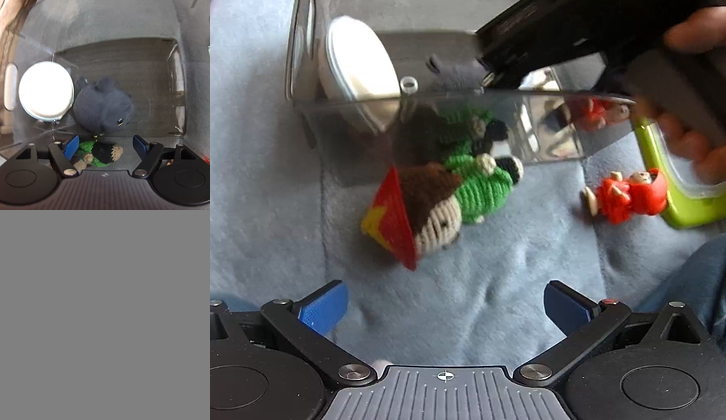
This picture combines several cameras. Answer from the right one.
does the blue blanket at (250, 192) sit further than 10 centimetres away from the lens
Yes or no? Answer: Yes.
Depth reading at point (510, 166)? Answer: Approximately 24 centimetres.
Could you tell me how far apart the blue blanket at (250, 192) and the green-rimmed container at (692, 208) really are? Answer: Approximately 48 centimetres.
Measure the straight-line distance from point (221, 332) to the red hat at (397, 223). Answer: Approximately 13 centimetres.
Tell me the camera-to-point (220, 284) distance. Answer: Approximately 19 centimetres.
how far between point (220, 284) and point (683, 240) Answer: Approximately 49 centimetres.
